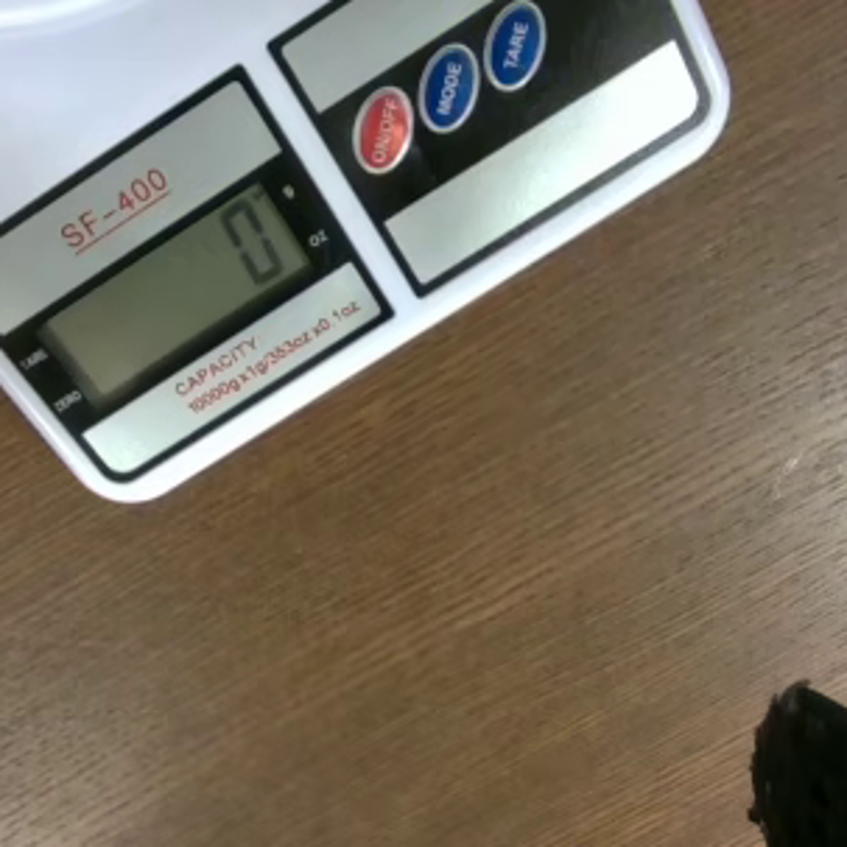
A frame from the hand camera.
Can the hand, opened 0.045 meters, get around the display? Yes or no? yes
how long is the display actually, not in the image roughly 0.051 meters
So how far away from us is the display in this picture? roughly 0.177 meters
